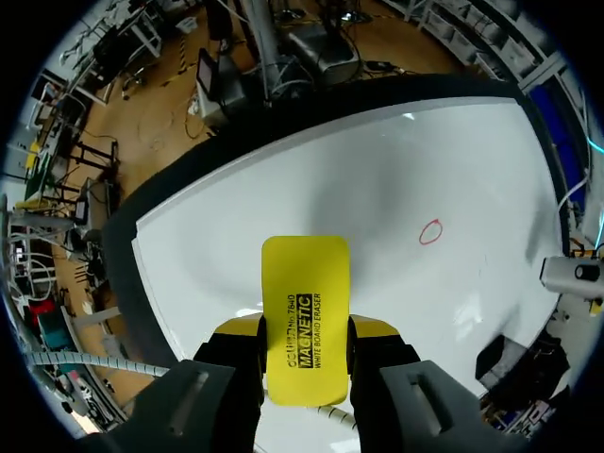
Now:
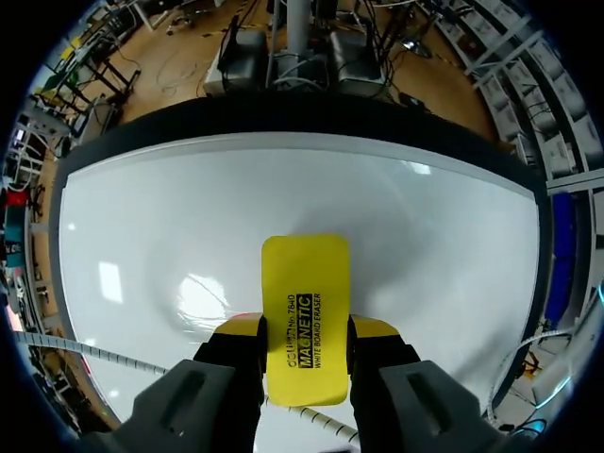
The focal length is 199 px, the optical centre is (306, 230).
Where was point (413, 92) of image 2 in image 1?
[377, 57]
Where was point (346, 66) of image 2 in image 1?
[322, 57]
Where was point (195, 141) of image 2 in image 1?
[334, 123]
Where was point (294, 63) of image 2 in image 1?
[277, 71]
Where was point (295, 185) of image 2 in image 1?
[416, 134]
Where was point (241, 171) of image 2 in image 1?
[383, 134]
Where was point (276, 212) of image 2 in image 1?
[416, 152]
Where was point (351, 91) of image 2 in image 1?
[335, 79]
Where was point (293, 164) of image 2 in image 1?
[407, 124]
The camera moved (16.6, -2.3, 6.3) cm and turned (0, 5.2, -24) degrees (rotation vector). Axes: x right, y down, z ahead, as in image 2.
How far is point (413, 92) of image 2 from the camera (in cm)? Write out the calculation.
Match in image 1: (377, 57)
Lens distortion: too large to triangulate
Depth by eye ≈ 98.4 cm
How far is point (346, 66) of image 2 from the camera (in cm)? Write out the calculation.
Match in image 1: (322, 57)
Lens distortion: too large to triangulate
Depth by eye ≈ 62.2 cm
